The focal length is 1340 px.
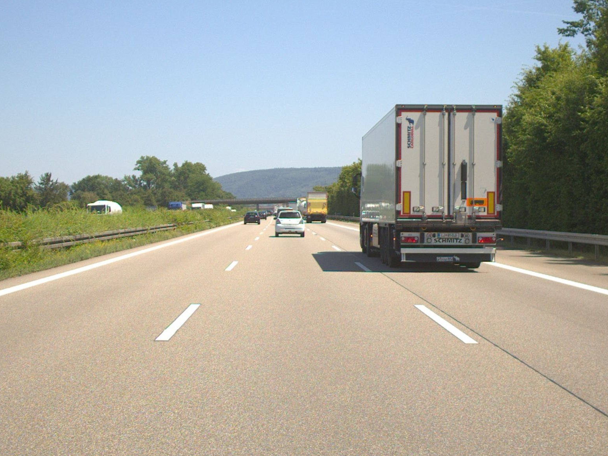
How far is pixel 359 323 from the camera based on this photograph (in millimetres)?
17784

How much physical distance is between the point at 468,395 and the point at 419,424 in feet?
4.74

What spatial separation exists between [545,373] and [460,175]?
62.7ft

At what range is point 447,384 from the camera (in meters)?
11.7

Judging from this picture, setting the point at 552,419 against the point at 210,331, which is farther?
the point at 210,331

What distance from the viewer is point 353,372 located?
41.0 feet

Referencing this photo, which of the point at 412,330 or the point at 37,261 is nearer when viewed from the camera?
the point at 412,330

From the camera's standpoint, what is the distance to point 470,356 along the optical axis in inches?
552

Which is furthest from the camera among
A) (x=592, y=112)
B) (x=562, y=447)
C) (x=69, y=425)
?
(x=592, y=112)

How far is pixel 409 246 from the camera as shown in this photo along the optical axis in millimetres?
33869

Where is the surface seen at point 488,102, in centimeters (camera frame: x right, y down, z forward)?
(430, -291, 3138)

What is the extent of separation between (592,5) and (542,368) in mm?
41069

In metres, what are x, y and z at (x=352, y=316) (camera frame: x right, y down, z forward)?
(0.69, 1.25, 19.14)

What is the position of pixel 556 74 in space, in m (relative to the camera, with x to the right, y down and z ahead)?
(12.30, -7.42, 65.39)

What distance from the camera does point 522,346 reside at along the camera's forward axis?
15.0 meters

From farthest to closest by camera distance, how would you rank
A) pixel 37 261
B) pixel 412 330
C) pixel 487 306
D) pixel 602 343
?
pixel 37 261 → pixel 487 306 → pixel 412 330 → pixel 602 343

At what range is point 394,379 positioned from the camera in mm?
12125

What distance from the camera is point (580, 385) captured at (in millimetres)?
11738

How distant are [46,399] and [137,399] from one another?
0.72 meters

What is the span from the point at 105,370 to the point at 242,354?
2.01 metres

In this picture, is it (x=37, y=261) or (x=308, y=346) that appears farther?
(x=37, y=261)

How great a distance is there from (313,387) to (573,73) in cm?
4813

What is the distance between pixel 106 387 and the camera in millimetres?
11360
